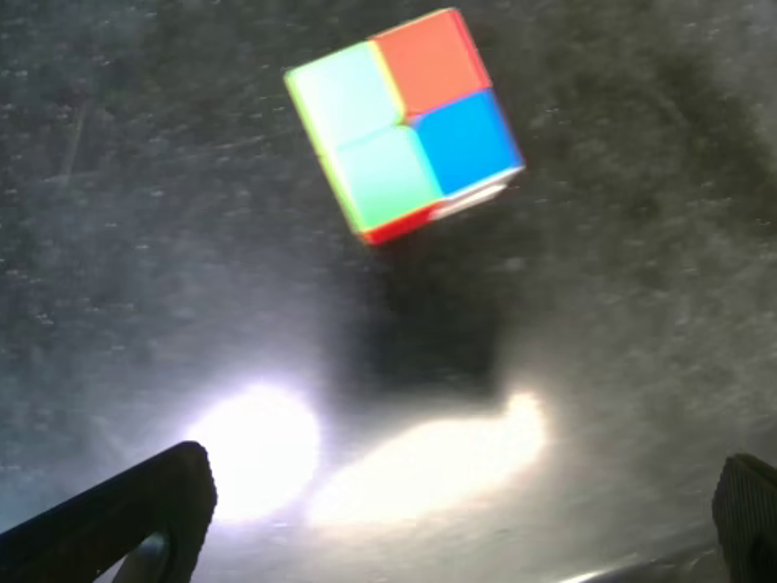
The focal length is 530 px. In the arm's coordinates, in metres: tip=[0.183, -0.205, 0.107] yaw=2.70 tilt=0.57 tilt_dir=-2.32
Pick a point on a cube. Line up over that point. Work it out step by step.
Cube: at (407, 120)
Where the gripper would land: (438, 361)
Offset right in the image ≈ -0.010 m
Offset up in the image ≈ 0.076 m
Image right, in the arm's axes = (cos(yaw), sin(yaw)) = (cos(2.70), sin(2.70)) = (-0.904, 0.427)
Image up, in the arm's axes = (-sin(yaw), cos(yaw)) = (-0.427, -0.904)
Move = offset right × image right + offset up × image up = -0.010 × (-0.904, 0.427) + 0.076 × (-0.427, -0.904) = (-0.023, -0.073) m
Goal = tip + move = (0.183, -0.205) + (-0.023, -0.073) = (0.160, -0.278) m
Distance to move = √((-0.023)² + (-0.073)²) = 0.077 m
Lined up before the move (within 0.02 m)? 0.077 ≥ 0.02, so no
